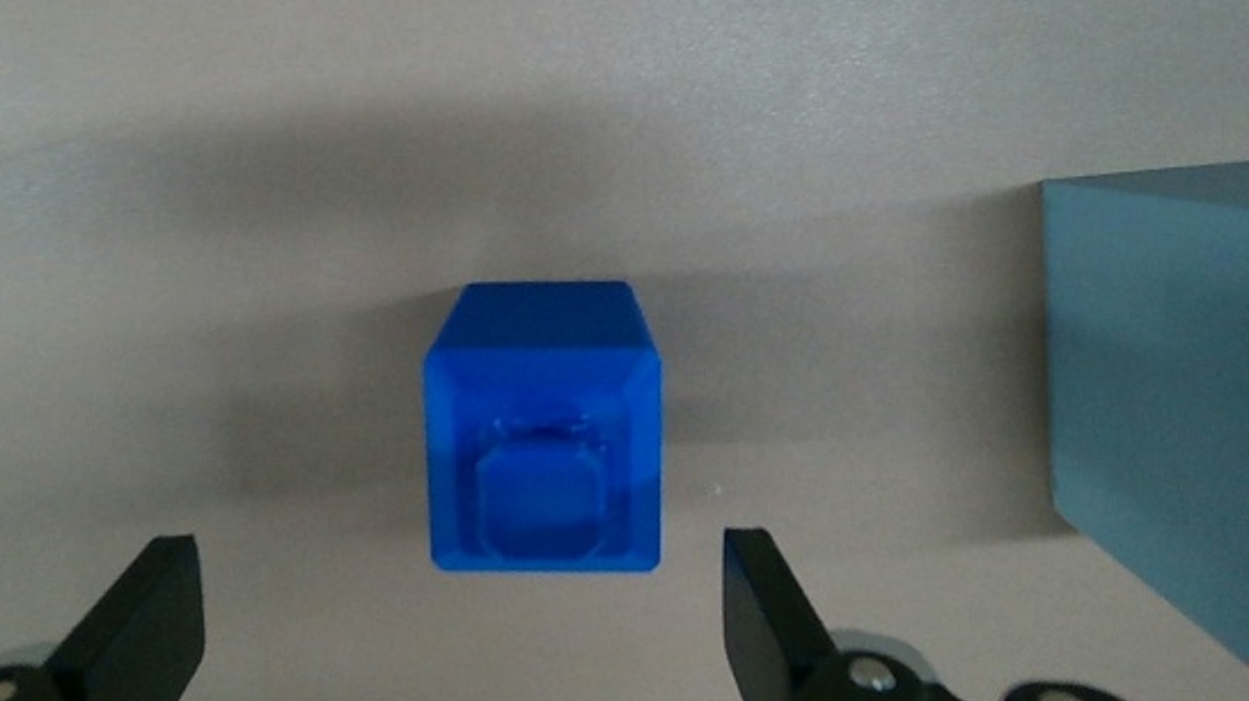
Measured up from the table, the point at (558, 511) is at 78 mm.
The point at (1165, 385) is 56 mm above the table.
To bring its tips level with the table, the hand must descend 89 mm.
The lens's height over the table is 236 mm.
